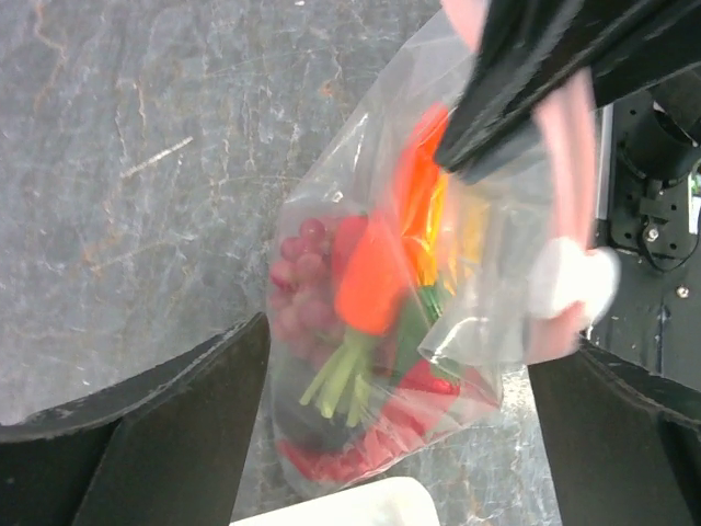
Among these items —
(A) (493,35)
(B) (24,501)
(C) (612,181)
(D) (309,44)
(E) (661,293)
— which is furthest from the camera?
(D) (309,44)

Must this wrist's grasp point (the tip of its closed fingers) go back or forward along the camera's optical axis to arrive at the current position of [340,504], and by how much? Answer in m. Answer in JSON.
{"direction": "forward", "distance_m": 0.111}

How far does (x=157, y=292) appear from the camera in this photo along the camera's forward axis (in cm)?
39.4

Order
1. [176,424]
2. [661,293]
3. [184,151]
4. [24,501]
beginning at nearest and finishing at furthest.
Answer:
[24,501] < [176,424] < [661,293] < [184,151]

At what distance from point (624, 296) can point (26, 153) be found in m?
0.535

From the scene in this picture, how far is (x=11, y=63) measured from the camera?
49.4cm

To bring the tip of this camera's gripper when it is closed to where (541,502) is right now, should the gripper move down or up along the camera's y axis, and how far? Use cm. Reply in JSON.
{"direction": "down", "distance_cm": 15.0}

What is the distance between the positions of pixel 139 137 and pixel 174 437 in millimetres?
424

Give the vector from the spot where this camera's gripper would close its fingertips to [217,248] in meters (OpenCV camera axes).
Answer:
(-0.124, -0.031, 0.258)

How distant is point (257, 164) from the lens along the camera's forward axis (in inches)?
17.23

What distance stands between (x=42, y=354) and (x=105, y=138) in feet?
0.647

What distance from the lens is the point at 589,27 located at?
0.309 ft

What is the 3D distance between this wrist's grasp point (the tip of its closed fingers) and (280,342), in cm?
22.6

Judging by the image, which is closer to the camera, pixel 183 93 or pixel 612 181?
pixel 612 181

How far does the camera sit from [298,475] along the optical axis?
13.17 inches

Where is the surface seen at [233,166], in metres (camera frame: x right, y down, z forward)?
(-0.103, -0.087, 0.439)

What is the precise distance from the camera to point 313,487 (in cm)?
33.0

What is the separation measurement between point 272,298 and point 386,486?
0.578ft

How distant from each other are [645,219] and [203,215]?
0.383 m

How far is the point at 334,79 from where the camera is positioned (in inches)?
18.69

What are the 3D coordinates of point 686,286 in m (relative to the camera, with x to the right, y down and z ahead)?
(0.282, 0.020, 0.368)

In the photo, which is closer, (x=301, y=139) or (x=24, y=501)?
(x=24, y=501)

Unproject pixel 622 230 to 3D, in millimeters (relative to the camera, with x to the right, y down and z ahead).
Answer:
(236, -28, 386)

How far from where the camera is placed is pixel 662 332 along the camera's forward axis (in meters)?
0.356

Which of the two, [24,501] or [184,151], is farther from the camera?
[184,151]

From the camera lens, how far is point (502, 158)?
0.419ft

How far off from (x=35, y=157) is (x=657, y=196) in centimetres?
55.6
